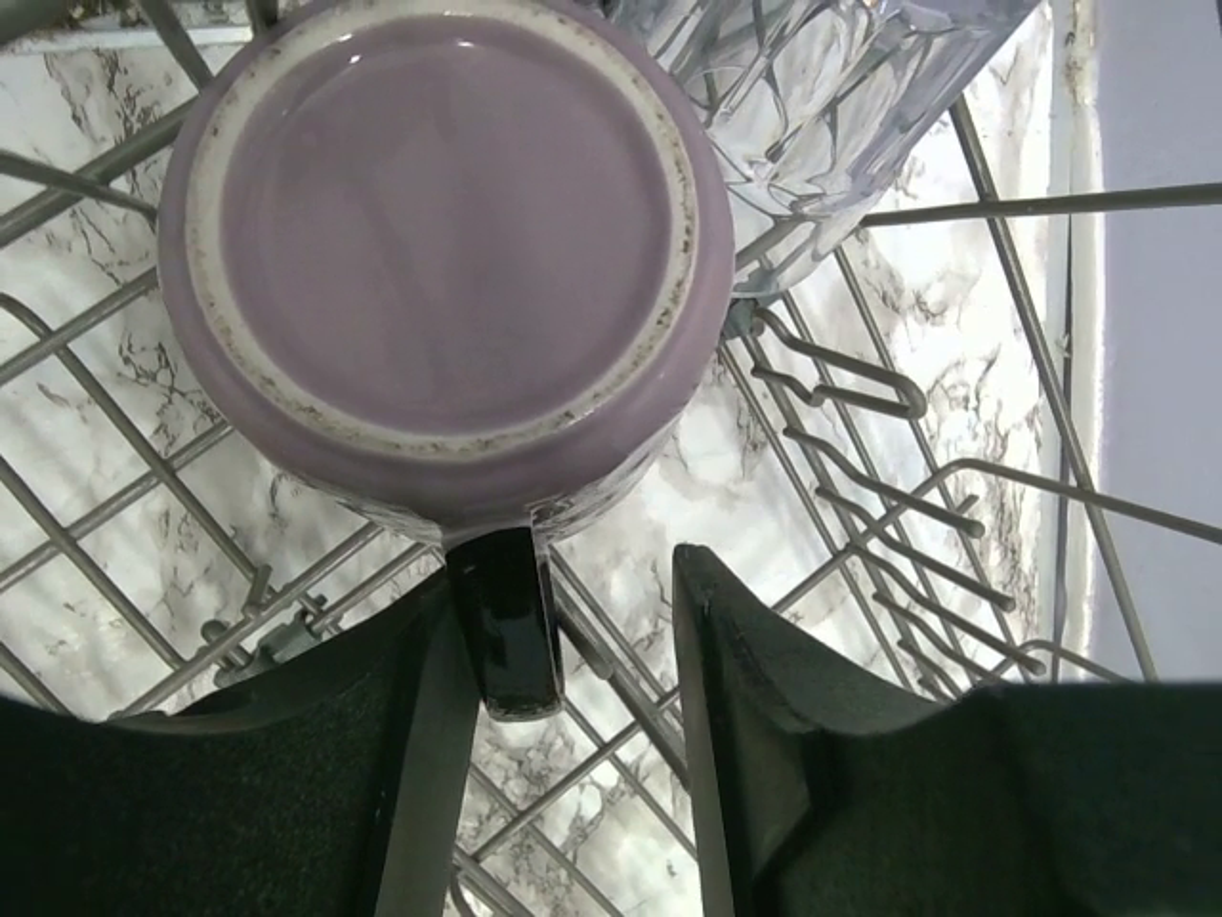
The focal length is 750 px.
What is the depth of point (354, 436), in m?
0.10
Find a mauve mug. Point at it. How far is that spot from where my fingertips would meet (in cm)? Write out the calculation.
Where the fingertips would meet: at (581, 561), depth ≈ 14.9 cm
Mauve mug: at (447, 239), depth ≈ 10.9 cm
Ahead = object depth - fingertip depth = 10.9 - 14.9 = -4.0 cm
Right of the fingertips ≈ -1.8 cm
Down from the fingertips ≈ -5.2 cm
Total distance = √(ahead² + right² + down²) = √((-4.0)² + (-1.8)² + (-5.2)²) = 6.8 cm
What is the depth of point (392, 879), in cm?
7.5
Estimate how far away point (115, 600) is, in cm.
23.3
